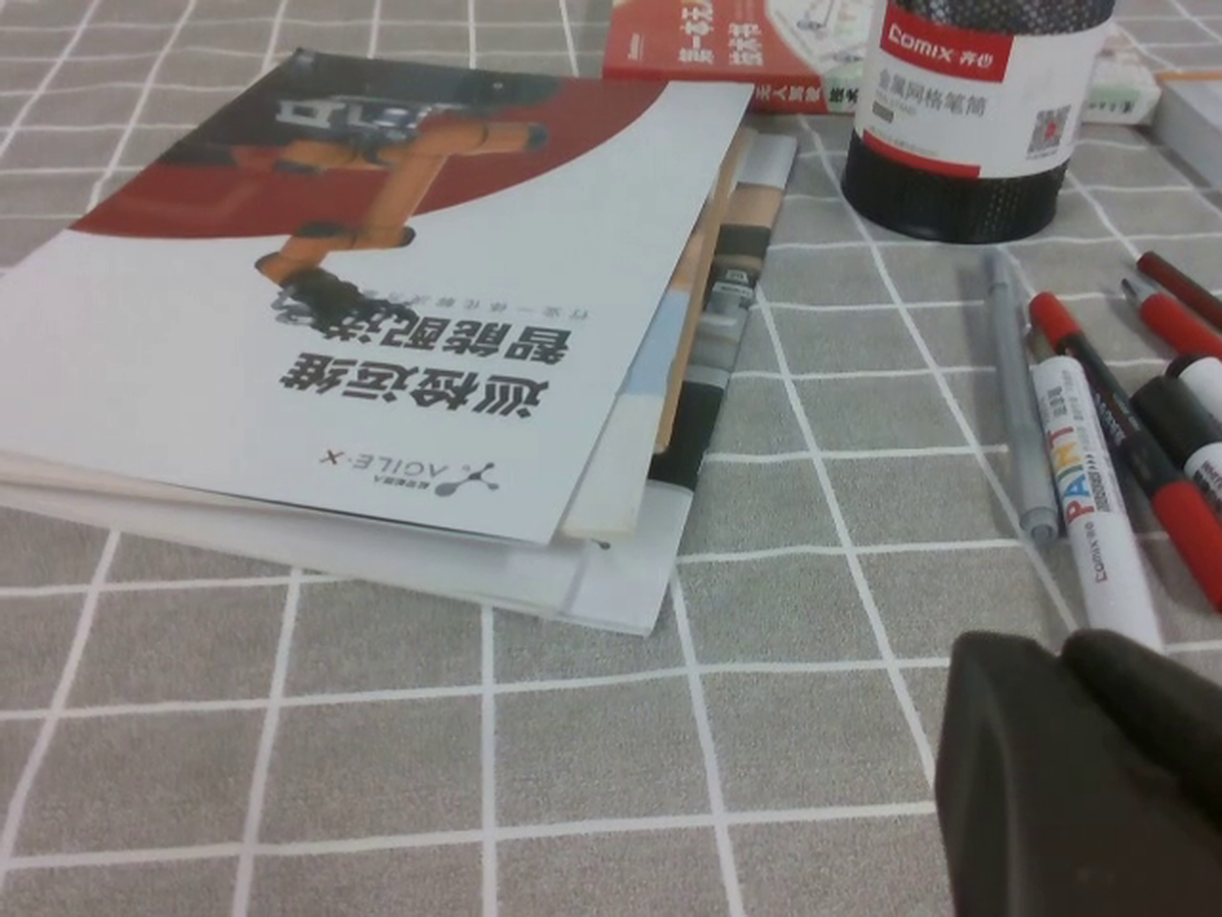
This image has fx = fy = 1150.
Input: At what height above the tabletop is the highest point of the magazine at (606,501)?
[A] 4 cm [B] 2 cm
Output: [B]
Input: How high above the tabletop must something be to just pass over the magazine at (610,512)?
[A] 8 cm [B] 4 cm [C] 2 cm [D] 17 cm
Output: [C]
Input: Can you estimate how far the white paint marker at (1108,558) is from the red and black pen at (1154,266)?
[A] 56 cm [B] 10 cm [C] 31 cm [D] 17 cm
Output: [D]
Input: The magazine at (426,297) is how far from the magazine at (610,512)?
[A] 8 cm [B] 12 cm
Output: [B]
